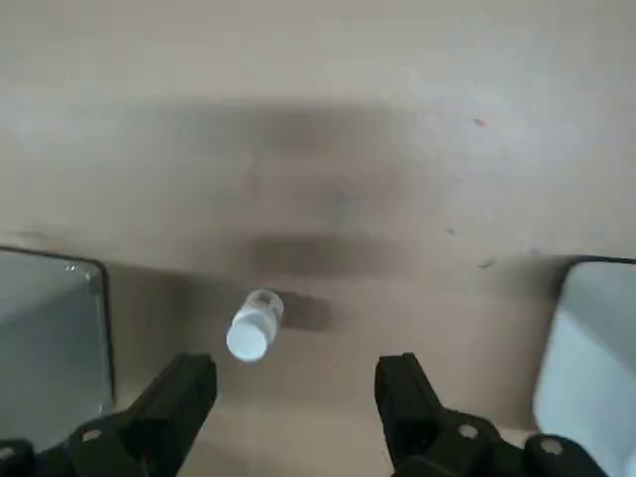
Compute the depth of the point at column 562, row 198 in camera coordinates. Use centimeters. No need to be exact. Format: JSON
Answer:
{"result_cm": 27}
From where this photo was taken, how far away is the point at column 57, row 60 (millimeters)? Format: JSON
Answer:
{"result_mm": 291}
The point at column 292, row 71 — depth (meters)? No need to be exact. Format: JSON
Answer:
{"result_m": 0.27}
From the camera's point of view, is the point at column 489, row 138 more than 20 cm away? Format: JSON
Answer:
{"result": true}
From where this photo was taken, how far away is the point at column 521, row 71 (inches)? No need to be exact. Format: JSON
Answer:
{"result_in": 10}
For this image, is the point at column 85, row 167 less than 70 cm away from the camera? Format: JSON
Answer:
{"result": true}
